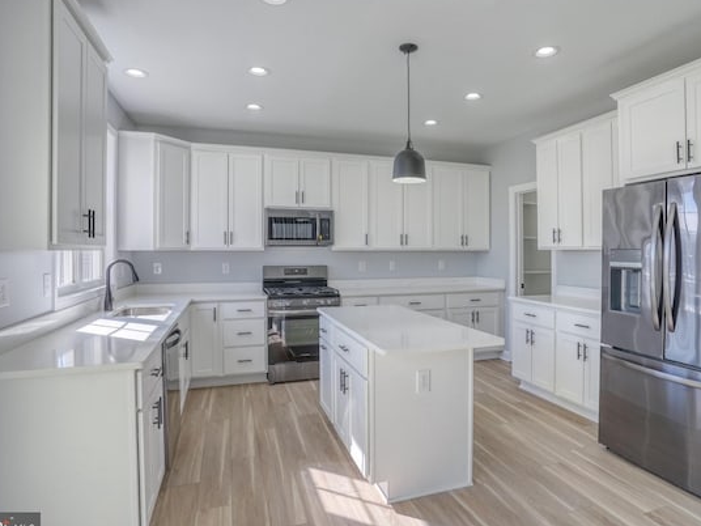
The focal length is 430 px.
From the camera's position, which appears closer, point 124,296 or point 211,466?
point 211,466

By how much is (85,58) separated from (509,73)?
269 centimetres

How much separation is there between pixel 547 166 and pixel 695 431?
248 cm

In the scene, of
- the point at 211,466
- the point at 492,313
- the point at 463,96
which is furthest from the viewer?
the point at 492,313

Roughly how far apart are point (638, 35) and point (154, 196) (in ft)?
12.9

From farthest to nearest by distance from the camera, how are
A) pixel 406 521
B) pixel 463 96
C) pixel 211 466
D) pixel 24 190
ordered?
pixel 463 96, pixel 211 466, pixel 406 521, pixel 24 190

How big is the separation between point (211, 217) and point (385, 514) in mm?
3264

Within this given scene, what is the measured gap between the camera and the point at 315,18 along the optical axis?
2.42 meters

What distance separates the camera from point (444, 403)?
7.55ft

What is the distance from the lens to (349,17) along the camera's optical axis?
7.88 ft

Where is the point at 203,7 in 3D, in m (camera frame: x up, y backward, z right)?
(1.37, -2.32, -0.79)

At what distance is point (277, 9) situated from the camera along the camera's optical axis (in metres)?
2.33

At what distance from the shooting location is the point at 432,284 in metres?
5.38

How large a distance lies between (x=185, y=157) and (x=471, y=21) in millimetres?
3006

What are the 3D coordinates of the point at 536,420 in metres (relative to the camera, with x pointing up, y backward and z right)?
(-1.23, -3.26, 1.46)

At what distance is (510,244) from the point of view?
4.94 m

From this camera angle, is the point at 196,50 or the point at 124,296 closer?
the point at 196,50

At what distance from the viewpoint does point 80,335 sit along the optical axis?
2.32 meters

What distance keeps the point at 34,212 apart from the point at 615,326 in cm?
315

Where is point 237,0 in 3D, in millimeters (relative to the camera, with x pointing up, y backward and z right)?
(1370, -2253, -587)

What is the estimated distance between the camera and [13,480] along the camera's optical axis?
173 cm

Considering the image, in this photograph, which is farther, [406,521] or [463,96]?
[463,96]

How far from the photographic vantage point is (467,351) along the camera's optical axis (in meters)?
2.34
